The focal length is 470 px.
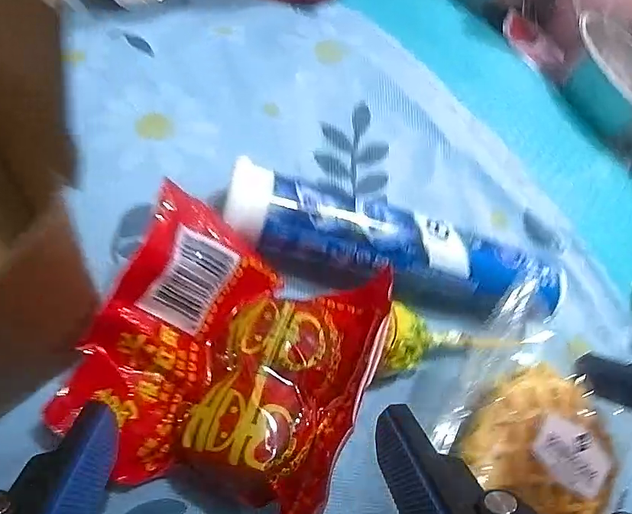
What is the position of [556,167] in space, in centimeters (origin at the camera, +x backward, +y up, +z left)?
(-24.7, 5.3, -14.3)

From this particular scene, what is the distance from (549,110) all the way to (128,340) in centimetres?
28.4

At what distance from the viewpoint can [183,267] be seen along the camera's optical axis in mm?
131

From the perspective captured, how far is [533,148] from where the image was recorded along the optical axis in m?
0.25

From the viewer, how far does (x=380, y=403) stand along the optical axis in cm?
16.3

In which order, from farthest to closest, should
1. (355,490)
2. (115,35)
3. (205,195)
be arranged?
(115,35) > (205,195) > (355,490)

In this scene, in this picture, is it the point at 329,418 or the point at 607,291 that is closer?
the point at 329,418

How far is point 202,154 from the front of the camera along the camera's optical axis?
185 mm

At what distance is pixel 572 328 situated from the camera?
7.92 inches

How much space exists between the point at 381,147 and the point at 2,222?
0.17 metres

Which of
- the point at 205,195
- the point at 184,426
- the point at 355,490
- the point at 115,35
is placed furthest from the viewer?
the point at 115,35

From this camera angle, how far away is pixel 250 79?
211 mm

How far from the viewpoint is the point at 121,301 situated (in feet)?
0.40

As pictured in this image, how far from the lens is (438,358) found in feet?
0.58

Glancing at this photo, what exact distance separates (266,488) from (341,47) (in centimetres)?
21.5

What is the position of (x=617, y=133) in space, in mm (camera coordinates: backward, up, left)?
(-277, 89, -218)

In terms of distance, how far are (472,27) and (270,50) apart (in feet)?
0.51

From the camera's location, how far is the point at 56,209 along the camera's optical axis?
7.4 centimetres

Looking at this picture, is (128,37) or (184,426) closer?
(184,426)

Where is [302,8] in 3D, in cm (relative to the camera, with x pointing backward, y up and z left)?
(-24.8, 14.5, 0.3)

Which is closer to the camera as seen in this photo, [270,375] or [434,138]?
[270,375]

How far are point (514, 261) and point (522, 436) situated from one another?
0.07 m

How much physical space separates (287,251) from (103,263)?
0.07 meters
